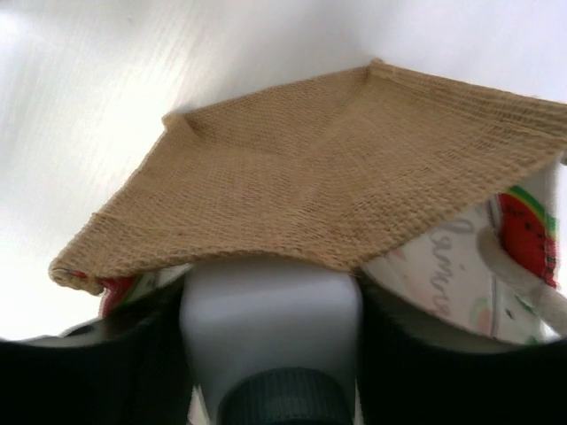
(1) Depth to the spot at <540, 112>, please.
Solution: 0.085 m
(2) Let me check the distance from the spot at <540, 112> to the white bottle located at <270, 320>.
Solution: 0.085 m
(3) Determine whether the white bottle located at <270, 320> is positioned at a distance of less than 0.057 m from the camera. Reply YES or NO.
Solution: NO
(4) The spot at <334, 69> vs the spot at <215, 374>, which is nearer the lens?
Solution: The spot at <215, 374>
